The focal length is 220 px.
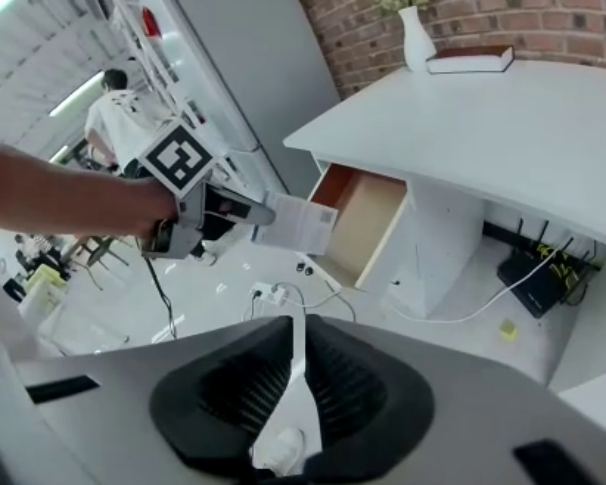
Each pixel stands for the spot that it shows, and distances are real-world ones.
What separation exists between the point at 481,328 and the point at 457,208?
53.3 centimetres

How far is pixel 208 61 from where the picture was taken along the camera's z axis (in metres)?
0.65

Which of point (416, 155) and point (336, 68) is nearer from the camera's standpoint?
point (416, 155)

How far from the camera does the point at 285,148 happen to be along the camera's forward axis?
1.01m

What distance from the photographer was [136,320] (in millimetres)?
1748

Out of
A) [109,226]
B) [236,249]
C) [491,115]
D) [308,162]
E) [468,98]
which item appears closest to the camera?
[109,226]

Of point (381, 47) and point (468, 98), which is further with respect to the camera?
point (381, 47)

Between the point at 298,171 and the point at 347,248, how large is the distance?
62.1 centimetres

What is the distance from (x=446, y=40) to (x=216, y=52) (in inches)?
34.78

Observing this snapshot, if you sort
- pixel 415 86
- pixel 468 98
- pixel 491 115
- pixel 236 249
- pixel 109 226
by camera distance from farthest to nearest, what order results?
pixel 236 249, pixel 415 86, pixel 468 98, pixel 491 115, pixel 109 226

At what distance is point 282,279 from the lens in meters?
1.42

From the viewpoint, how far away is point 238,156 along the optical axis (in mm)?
1184

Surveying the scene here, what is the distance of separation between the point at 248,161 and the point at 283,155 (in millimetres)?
205

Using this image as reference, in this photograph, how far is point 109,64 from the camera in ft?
7.33

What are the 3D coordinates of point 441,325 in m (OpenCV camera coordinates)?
(0.576, 0.364, 0.859)

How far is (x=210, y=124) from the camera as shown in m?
1.16

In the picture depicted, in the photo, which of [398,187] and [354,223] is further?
[354,223]

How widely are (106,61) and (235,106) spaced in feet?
13.42

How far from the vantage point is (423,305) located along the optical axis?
816 mm

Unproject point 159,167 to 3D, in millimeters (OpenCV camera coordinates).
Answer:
(-138, -68, 182)

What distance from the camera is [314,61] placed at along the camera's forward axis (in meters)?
0.87

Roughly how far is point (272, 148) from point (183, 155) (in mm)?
869

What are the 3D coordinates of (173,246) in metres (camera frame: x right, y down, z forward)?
(-0.148, 0.009, 0.235)
